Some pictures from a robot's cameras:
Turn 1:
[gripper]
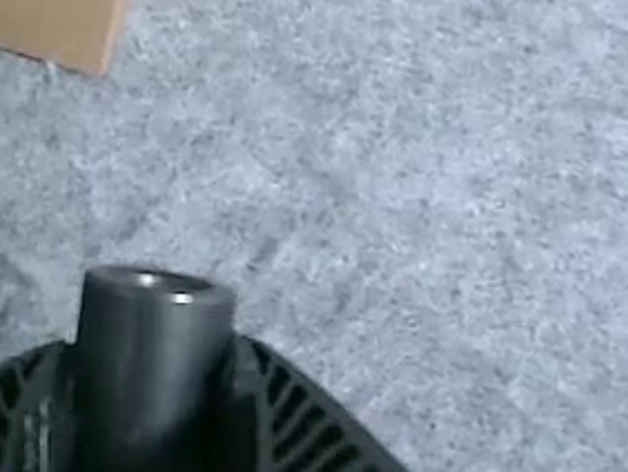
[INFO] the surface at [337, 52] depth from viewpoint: 256 millimeters
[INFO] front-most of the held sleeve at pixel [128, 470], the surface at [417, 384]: The held sleeve at pixel [128, 470]
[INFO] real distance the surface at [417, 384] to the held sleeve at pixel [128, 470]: 101 millimeters
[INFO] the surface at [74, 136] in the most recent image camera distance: 218 millimeters
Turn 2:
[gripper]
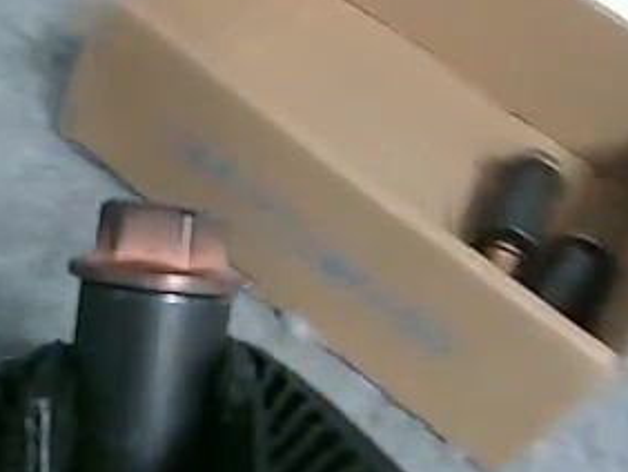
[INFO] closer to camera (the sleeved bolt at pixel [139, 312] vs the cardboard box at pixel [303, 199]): The sleeved bolt
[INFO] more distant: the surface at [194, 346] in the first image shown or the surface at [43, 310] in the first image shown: The surface at [43, 310] in the first image shown
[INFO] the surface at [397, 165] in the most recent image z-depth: 326 millimeters
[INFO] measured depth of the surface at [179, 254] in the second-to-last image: 211 millimeters
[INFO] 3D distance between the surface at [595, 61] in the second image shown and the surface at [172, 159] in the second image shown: 162 millimeters
